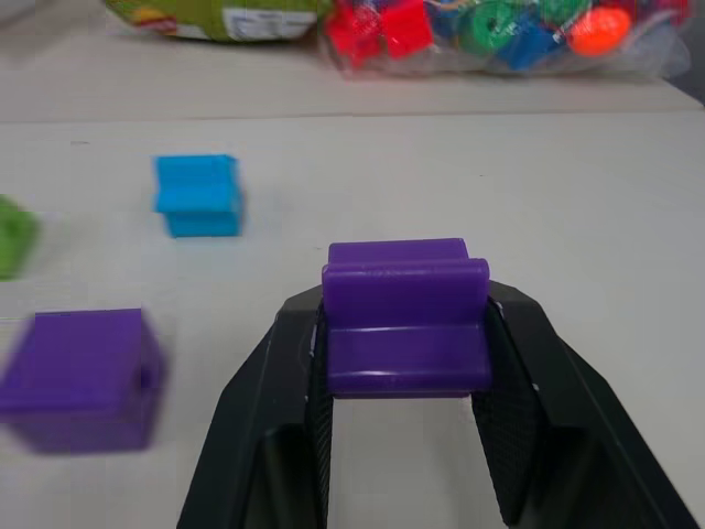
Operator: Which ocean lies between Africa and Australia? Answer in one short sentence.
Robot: The Indian Ocean lies between Africa and Australia.
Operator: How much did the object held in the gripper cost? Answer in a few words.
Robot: Can't tell from the photo
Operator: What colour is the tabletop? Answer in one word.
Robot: White
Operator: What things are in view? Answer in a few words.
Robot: Coloured blocks, black gripper fingers, a clear bag of colourful pieces, a green package, a table
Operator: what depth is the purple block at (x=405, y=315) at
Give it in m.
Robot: 0.080 m or so.
